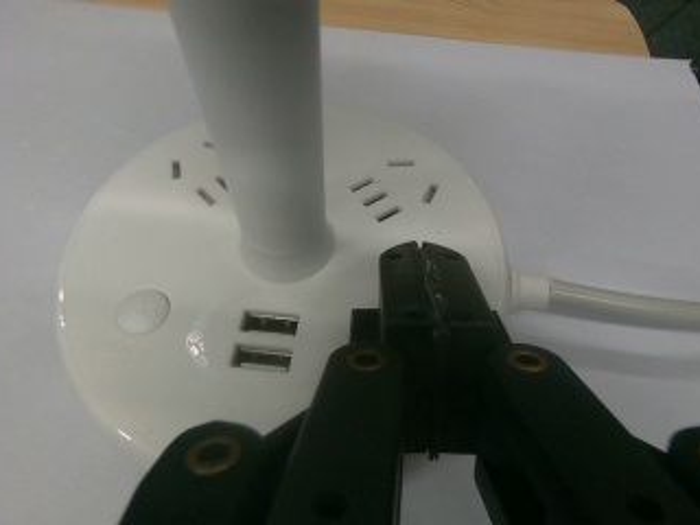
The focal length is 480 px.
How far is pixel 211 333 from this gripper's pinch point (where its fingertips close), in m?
0.047

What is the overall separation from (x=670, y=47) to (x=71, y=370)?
1748mm

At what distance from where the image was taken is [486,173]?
183mm

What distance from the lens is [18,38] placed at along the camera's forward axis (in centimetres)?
22.3

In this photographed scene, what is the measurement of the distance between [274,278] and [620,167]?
15.0 centimetres

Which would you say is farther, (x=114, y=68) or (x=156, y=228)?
(x=114, y=68)

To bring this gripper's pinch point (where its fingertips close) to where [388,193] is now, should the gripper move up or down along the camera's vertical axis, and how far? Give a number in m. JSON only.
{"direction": "up", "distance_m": 0.026}

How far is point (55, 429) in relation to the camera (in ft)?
0.425

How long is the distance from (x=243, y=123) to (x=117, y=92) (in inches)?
5.99

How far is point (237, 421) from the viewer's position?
0.102 m

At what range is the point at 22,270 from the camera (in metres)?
0.157

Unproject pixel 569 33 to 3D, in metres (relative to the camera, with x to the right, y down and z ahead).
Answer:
(0.130, -0.135, 0.273)

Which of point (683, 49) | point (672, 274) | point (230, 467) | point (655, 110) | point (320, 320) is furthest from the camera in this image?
point (683, 49)

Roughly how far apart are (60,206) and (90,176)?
0.052 ft

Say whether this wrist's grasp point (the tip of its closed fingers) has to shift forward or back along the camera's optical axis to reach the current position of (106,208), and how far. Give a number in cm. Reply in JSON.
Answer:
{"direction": "forward", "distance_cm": 2.1}

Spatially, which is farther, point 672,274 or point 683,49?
point 683,49

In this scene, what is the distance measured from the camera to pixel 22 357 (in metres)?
0.140

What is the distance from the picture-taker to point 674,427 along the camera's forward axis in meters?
0.131

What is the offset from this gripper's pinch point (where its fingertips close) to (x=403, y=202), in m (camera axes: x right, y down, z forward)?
(0.002, -0.024, 0.024)

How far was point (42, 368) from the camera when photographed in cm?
13.9

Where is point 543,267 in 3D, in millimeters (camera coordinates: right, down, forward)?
(67, 2, 161)

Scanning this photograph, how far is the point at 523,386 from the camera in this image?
6.7cm

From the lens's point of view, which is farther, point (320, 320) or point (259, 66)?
point (320, 320)

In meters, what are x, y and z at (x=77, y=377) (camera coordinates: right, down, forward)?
(-0.061, 0.026, 0.108)

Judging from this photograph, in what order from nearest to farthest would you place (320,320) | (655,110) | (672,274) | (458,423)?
(458,423) < (320,320) < (672,274) < (655,110)

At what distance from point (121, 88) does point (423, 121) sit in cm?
12.9

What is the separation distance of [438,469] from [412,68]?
0.567ft
